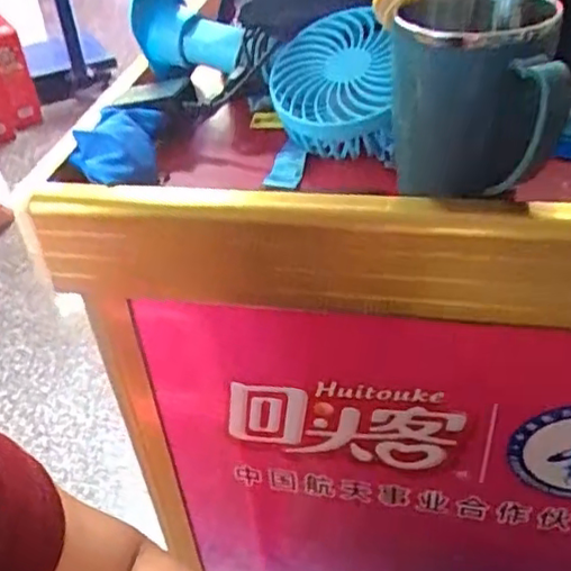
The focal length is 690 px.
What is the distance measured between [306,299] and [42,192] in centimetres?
16.5

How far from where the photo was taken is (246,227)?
0.363 metres

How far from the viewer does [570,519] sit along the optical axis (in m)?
0.484

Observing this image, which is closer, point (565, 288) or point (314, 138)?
point (565, 288)

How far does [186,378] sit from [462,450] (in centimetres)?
34.3

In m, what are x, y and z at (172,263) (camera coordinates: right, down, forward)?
(-0.065, -0.012, 0.392)

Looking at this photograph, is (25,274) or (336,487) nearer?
(336,487)

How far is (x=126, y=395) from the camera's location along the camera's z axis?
49.1 cm

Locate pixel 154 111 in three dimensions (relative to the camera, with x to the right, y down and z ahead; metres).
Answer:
(-0.084, -0.111, 0.442)

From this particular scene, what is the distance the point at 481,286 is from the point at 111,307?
8.80 inches

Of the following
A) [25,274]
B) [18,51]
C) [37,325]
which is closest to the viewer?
[37,325]

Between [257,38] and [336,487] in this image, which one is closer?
[257,38]

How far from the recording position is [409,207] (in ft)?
1.150

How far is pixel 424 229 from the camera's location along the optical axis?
1.137 feet

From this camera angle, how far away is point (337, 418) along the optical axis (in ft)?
1.539

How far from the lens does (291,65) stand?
0.446 metres

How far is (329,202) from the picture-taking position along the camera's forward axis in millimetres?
359

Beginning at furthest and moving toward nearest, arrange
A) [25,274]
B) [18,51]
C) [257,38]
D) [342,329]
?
1. [18,51]
2. [25,274]
3. [342,329]
4. [257,38]

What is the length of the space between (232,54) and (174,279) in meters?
0.161

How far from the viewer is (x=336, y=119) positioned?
0.396m

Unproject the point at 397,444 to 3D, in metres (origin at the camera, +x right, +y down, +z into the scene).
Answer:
(0.077, 0.110, 0.472)

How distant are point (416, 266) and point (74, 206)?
19.5 cm

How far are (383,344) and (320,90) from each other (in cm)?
23.3
